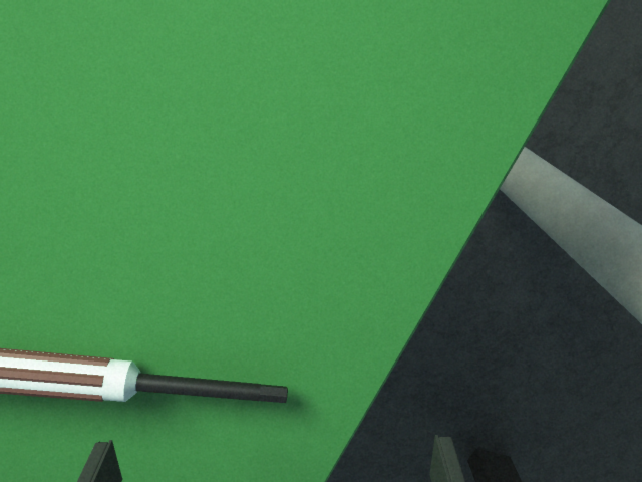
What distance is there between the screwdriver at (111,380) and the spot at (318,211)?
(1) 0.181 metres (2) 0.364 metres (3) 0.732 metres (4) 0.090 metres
4
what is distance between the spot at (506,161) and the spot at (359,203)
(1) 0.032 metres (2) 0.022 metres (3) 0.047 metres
3
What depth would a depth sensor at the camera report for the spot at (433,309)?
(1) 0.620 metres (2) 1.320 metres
2
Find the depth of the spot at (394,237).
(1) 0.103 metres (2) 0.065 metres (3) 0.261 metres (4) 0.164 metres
4
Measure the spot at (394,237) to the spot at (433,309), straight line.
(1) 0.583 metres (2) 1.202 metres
2
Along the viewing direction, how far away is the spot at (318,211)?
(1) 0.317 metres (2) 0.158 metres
2
